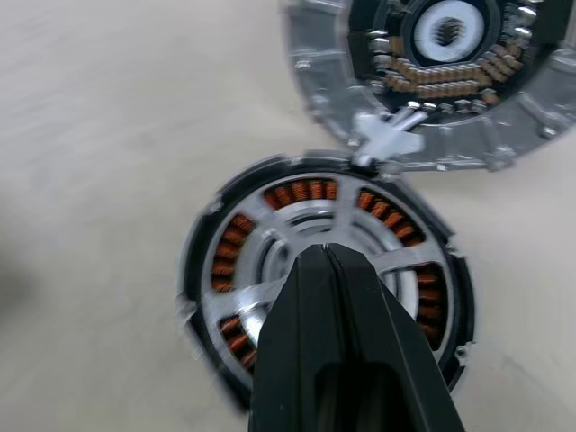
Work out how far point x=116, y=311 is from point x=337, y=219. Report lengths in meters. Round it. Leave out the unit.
0.08
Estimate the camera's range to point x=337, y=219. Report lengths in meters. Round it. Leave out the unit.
0.11
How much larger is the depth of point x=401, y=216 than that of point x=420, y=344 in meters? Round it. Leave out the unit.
0.05
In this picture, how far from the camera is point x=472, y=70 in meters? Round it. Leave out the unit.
0.10
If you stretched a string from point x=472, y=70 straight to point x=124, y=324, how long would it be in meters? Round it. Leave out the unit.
0.14
